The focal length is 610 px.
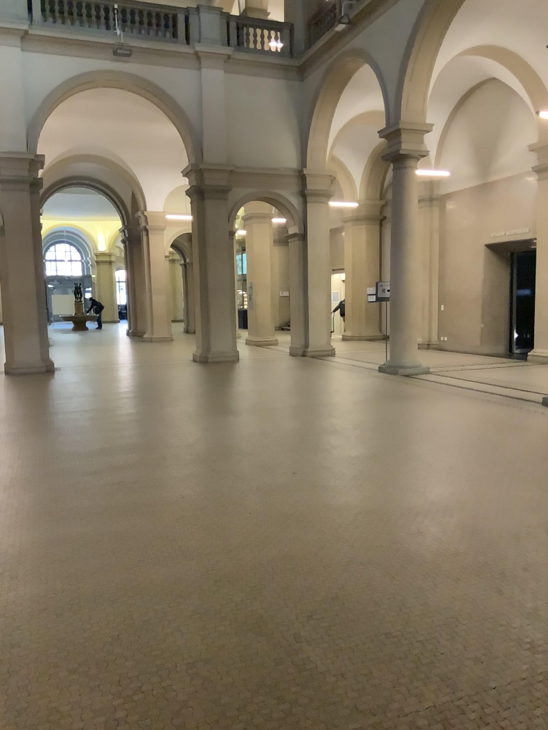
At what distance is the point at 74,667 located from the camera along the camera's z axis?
2.58 meters

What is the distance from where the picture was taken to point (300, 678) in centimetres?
247

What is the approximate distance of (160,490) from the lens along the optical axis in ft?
15.8

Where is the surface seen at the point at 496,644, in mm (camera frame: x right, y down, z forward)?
(989, 1272, 2676)

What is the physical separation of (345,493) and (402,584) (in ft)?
4.87

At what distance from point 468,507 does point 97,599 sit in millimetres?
2599

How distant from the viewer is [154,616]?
9.75 ft

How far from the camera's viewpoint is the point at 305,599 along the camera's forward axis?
3.11 meters

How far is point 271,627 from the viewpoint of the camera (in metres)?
2.85

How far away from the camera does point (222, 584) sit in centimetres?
329

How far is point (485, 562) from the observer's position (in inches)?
137

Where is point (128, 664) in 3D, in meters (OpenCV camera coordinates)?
(-0.62, 1.32, 2.59)

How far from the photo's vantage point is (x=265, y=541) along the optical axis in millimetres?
3848

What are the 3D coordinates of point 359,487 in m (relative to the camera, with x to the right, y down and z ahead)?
(0.69, 1.04, 4.83)
